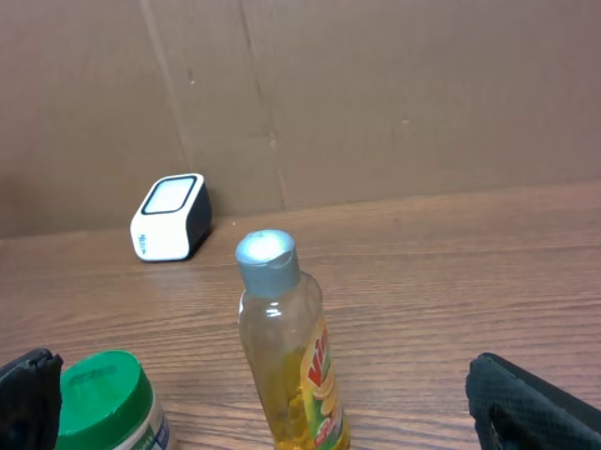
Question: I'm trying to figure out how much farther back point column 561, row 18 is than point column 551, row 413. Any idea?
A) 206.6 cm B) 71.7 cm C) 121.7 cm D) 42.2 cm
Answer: D) 42.2 cm

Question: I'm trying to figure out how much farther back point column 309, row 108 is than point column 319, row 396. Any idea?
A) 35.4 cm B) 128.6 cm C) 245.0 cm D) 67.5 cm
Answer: A) 35.4 cm

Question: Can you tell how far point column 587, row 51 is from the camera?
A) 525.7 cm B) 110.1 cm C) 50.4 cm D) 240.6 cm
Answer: C) 50.4 cm

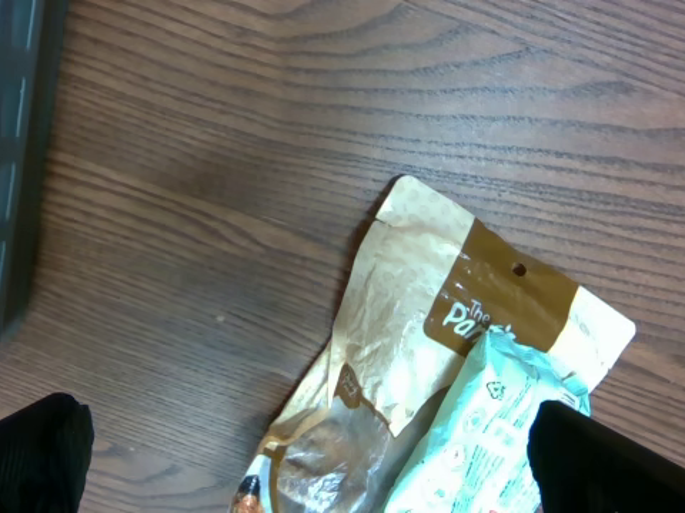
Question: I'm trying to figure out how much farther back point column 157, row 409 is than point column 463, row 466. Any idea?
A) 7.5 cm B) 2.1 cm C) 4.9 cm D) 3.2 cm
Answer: C) 4.9 cm

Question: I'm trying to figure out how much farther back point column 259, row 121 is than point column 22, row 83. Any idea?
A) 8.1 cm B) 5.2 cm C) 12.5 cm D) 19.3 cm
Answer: B) 5.2 cm

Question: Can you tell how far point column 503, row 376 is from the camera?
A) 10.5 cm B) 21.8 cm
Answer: B) 21.8 cm

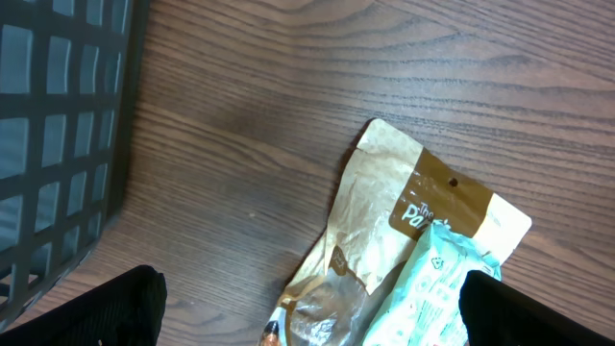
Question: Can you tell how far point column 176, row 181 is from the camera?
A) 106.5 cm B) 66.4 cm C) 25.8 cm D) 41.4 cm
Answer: C) 25.8 cm

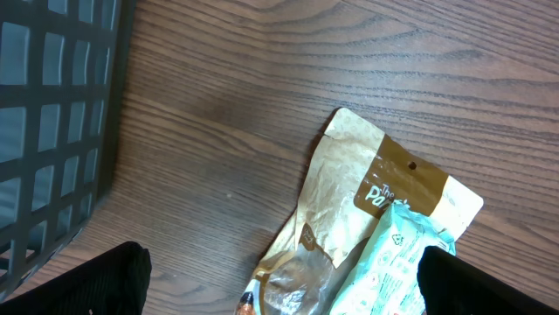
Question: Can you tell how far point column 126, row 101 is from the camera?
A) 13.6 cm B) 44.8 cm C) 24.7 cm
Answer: C) 24.7 cm

